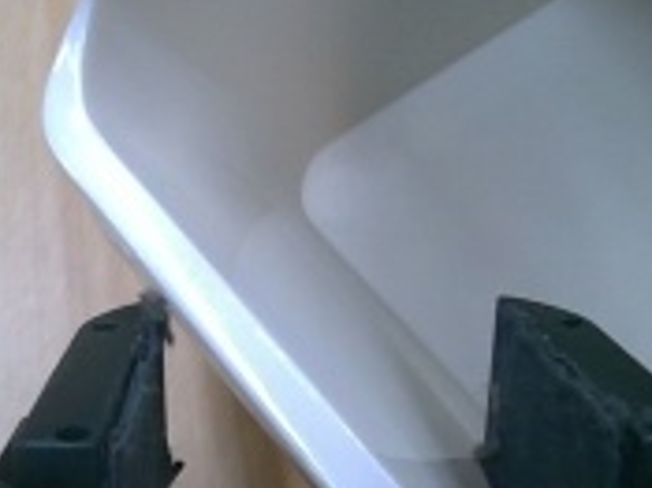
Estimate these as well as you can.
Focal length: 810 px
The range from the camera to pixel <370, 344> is 13.8cm.
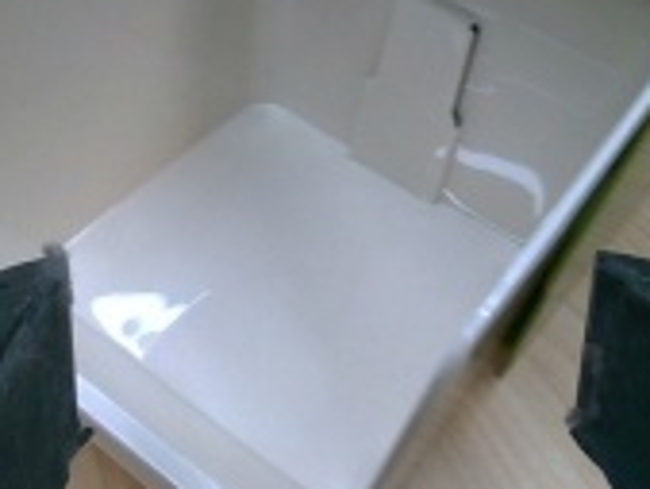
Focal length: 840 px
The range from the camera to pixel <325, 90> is 31.1cm.
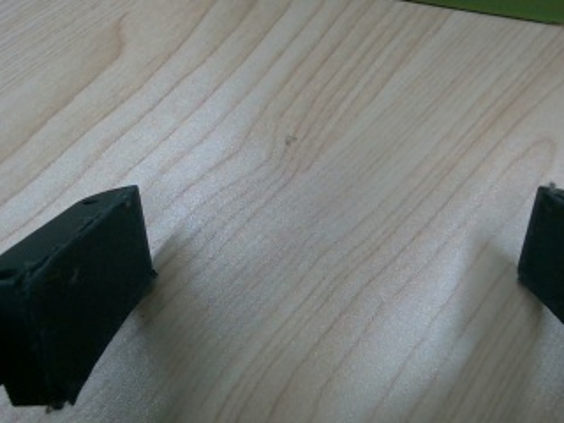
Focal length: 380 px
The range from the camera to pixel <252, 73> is 12.5cm.
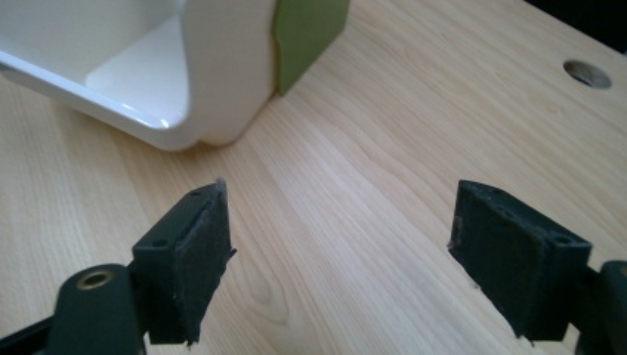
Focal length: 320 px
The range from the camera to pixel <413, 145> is 24.9cm.
